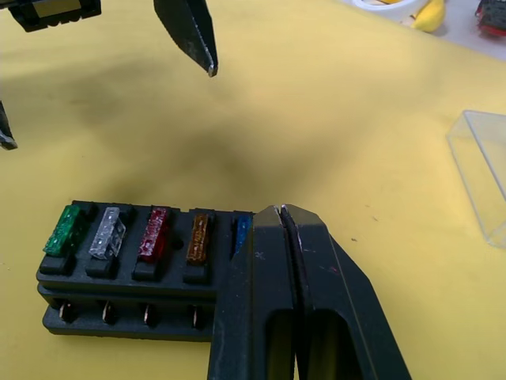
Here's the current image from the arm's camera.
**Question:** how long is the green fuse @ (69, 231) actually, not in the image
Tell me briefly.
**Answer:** I make the green fuse @ (69, 231) about 1.9 cm.

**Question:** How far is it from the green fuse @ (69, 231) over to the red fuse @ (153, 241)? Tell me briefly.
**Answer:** Roughly 3.1 cm in a straight line.

